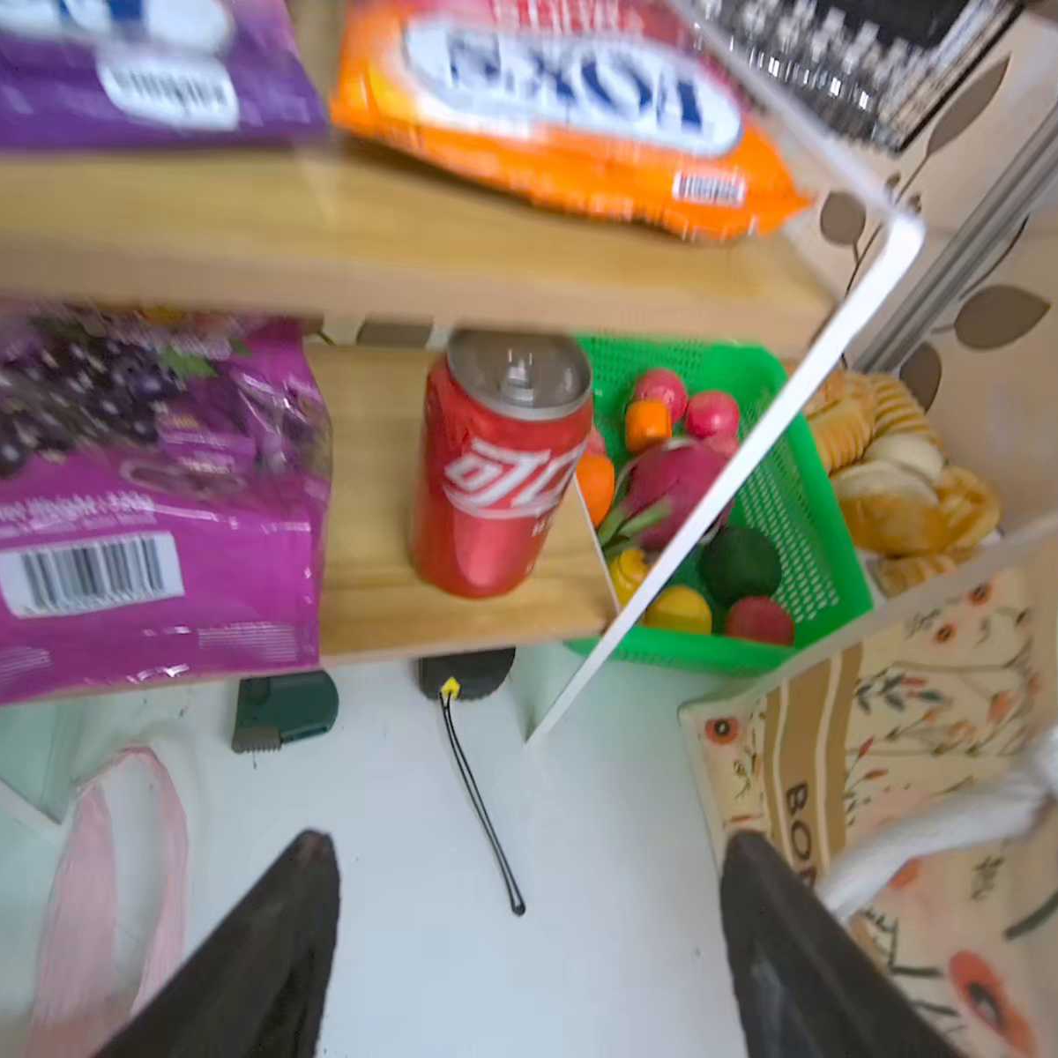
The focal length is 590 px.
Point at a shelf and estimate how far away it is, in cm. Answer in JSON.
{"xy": [374, 549], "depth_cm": 28.9}
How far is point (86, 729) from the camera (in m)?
0.357
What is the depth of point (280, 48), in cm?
13.3
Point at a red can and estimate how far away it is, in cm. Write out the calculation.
Pixel: (500, 468)
Endpoints: (421, 458), (576, 470)
Size in the image = sqrt((576 - 421)^2 + (470 - 458)^2) = 155 px
True size ≈ 6.0 cm
Depth = focal length * true size / size in the image = 590 * 6.0 / 155 = 22.8 cm
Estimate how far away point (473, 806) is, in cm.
38.7
